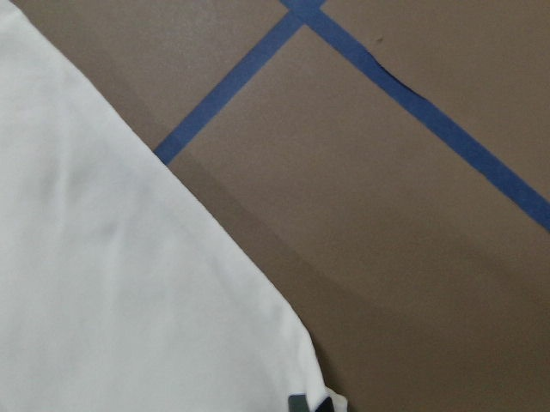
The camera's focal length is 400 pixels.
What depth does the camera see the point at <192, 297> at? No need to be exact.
About 18 centimetres from the camera.
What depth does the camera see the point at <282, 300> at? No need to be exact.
About 17 centimetres from the camera.
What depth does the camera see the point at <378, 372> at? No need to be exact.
About 17 centimetres from the camera.
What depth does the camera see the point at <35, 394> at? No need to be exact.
About 17 centimetres from the camera.
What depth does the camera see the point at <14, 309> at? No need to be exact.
About 18 centimetres from the camera.
